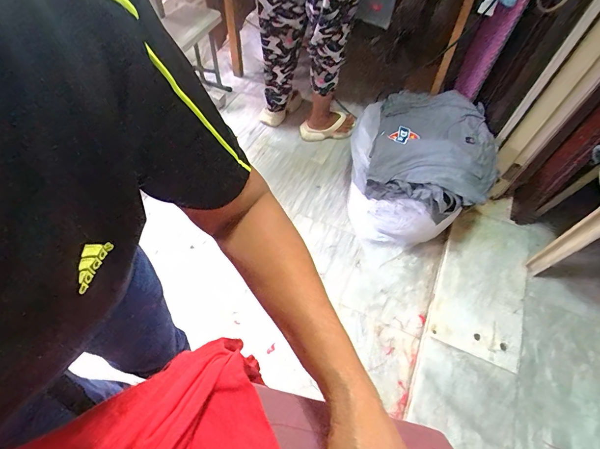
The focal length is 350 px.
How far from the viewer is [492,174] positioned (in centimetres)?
111.2

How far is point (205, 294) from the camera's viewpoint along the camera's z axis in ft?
4.514

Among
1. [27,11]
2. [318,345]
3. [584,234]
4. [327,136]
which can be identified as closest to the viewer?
[27,11]

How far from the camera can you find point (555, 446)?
0.985m

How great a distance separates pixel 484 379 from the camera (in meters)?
1.077

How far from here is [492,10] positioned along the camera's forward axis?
123.0 centimetres

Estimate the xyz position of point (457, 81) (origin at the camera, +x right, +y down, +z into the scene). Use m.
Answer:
(0.917, -0.832, 2.005)

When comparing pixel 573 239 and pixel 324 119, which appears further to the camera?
pixel 324 119

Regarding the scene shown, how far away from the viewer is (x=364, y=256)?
131.8 cm

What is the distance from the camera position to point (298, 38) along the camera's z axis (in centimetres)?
135.3

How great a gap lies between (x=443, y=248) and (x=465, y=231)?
16.4 centimetres

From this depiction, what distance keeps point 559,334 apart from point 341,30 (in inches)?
51.35

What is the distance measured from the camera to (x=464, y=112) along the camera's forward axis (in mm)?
1272

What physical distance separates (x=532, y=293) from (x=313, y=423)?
1.271 m

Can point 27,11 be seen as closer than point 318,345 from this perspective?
Yes

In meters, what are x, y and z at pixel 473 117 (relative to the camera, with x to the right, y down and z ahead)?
(0.629, -0.388, 1.253)

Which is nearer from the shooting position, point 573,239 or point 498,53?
point 573,239

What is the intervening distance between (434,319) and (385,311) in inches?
6.42

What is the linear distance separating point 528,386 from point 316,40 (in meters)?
1.322

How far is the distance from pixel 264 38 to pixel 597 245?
1428mm

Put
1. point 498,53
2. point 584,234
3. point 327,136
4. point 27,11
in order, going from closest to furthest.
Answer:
point 27,11 < point 584,234 < point 498,53 < point 327,136

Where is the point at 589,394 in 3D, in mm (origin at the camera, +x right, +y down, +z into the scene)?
(908, 534, 1080)

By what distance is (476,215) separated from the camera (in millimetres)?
1463
